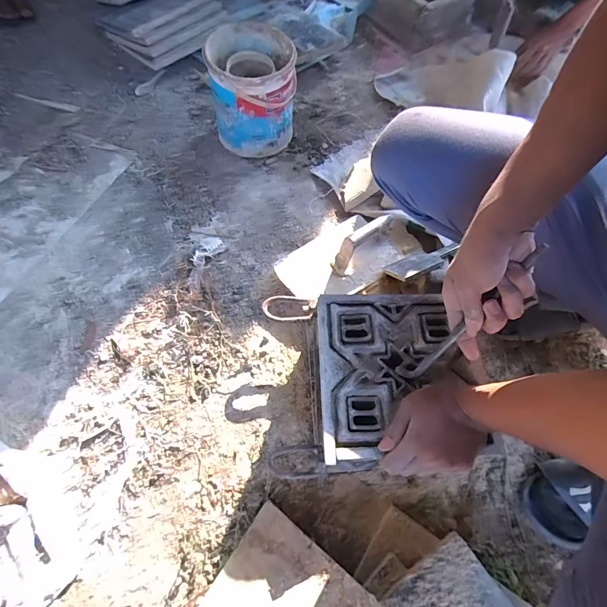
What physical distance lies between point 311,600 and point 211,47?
944mm

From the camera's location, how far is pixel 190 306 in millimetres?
637

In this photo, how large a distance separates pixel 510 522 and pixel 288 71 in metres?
0.861

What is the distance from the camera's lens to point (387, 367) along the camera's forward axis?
49.0 centimetres

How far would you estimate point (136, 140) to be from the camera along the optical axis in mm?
825

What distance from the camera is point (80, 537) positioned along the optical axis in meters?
0.492

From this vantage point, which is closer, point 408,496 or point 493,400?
point 493,400

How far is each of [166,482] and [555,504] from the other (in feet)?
1.904

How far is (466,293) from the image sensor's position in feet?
1.230

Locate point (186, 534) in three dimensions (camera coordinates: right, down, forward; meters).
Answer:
(-0.167, 0.329, 0.509)

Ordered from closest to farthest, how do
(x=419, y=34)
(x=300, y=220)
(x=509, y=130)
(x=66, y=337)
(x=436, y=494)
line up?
(x=509, y=130) < (x=436, y=494) < (x=66, y=337) < (x=300, y=220) < (x=419, y=34)

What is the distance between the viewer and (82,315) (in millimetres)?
643

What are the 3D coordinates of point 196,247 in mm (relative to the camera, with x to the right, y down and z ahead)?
(-206, -108, 688)

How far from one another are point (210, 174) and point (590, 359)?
0.830 meters

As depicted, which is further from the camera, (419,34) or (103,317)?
(419,34)

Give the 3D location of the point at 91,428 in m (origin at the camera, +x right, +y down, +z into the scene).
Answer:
(-0.330, 0.195, 0.555)

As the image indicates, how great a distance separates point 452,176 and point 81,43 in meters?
1.001

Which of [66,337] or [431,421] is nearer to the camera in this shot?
[431,421]

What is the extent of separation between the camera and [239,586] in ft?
1.538

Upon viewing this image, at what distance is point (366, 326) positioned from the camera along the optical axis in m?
0.514

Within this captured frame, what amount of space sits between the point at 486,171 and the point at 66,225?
0.767 m

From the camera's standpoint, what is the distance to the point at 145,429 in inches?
22.21

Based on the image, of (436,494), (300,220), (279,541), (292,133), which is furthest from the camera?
(292,133)
